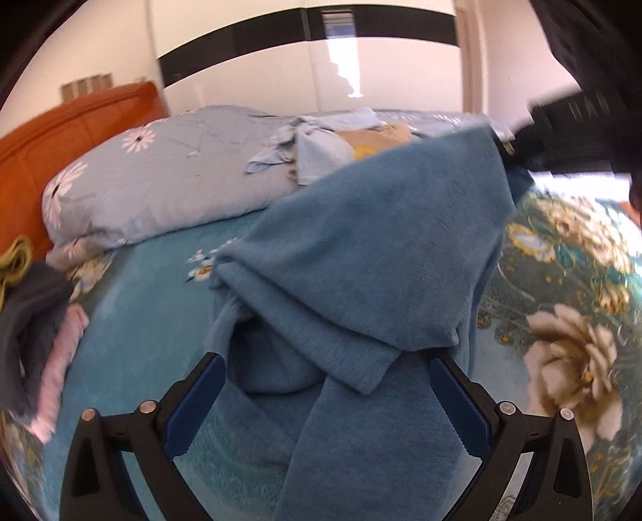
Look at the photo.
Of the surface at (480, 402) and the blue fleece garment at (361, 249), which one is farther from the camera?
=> I think the blue fleece garment at (361, 249).
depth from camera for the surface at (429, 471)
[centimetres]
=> Approximately 10.7 centimeters.
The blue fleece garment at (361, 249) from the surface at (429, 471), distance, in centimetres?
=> approx 14.2 centimeters
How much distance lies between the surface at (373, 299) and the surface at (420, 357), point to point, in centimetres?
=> Roughly 6.2 centimeters in a straight line.
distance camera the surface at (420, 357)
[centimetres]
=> Maybe 15.4 centimeters.
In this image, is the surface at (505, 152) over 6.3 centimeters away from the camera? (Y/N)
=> Y
